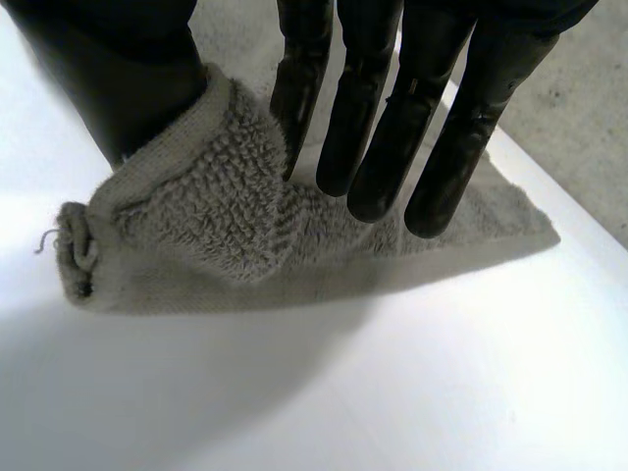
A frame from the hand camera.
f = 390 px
### Which object has the greater depth, pixel (x=555, y=302) or pixel (x=502, y=306)?
Options: pixel (x=502, y=306) | pixel (x=555, y=302)
pixel (x=555, y=302)

### Need to know the nearer one: pixel (x=41, y=194) or pixel (x=575, y=91).
Options: pixel (x=575, y=91) | pixel (x=41, y=194)
pixel (x=41, y=194)

### Tell me if pixel (x=430, y=364) is nearer to the camera than 10 cm.
Options: Yes | No
No

### How far off is pixel (x=502, y=306) from pixel (x=116, y=400)?
Options: 9.7 cm | 20.0 cm
20.0 cm

### Does the camera see pixel (x=116, y=400) at a greater distance than pixel (x=366, y=390)?
Options: Yes | No
No

### Estimate how far pixel (x=41, y=194) lies from pixel (x=555, y=302) in the physical scene.
Options: 93.4 cm | 29.7 cm | 43.5 cm | 63.7 cm
29.7 cm

### So how far is pixel (x=430, y=364) from pixel (x=575, y=91)?
Options: 12.3 cm | 106.0 cm | 25.2 cm | 51.7 cm
51.7 cm

